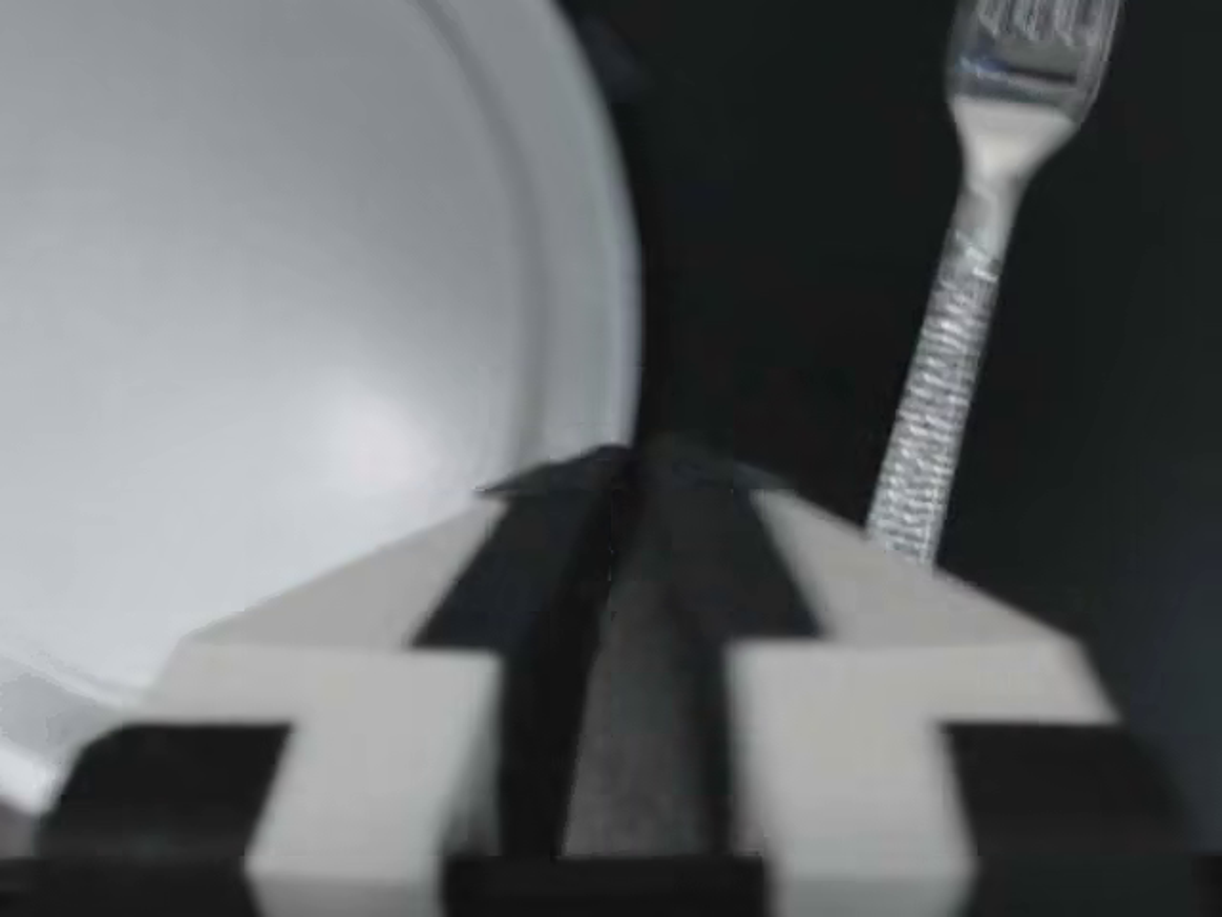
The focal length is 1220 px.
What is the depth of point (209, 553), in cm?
31.0
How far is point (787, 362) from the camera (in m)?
0.257
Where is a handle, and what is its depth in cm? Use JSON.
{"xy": [923, 453], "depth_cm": 25.1}
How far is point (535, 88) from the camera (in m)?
0.260
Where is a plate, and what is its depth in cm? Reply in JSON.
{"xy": [319, 262], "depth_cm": 28.7}
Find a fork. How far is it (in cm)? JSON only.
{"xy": [1028, 58], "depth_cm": 23.2}
